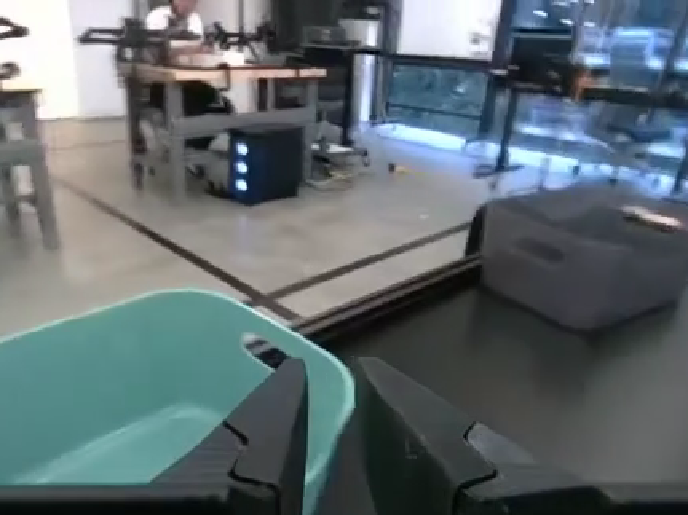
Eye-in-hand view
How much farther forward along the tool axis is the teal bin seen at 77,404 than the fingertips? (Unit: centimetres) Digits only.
14.9

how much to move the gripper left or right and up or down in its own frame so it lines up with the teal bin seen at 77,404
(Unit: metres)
0.124 to the left and 0.100 down

